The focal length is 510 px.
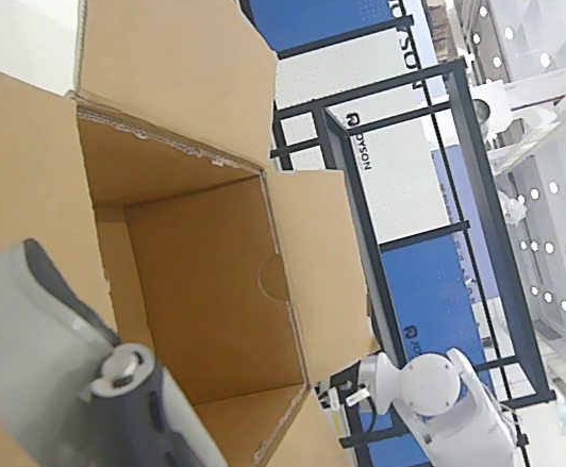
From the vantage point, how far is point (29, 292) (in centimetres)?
9.7

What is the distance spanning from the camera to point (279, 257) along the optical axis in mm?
543

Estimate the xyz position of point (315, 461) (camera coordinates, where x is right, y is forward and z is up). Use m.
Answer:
(0.027, 0.444, -0.196)

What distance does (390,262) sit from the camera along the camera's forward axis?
3365mm

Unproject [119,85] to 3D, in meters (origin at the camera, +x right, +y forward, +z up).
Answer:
(-0.082, 0.284, 0.076)

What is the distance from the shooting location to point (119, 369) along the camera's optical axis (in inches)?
3.52

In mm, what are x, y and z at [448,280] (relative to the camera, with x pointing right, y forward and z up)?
(1082, 3262, -314)

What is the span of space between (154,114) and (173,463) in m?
0.265

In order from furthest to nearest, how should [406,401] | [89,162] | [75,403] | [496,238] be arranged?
[496,238]
[406,401]
[89,162]
[75,403]

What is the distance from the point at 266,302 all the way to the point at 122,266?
14.5 cm

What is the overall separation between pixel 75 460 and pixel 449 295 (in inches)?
133.22

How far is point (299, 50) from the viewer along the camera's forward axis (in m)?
3.491

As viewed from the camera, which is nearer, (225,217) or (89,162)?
(89,162)

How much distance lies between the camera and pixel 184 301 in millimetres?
566

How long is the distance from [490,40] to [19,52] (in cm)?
624.4

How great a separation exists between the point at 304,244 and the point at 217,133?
0.195 metres

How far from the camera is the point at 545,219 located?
5.980 meters

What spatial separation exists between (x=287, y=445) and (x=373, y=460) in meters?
3.307

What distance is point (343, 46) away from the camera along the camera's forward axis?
3435mm

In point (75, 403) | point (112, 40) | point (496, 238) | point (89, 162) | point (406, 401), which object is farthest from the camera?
point (496, 238)

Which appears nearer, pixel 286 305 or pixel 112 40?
pixel 112 40

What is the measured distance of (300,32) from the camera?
3.515 m

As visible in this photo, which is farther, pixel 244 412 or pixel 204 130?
pixel 244 412
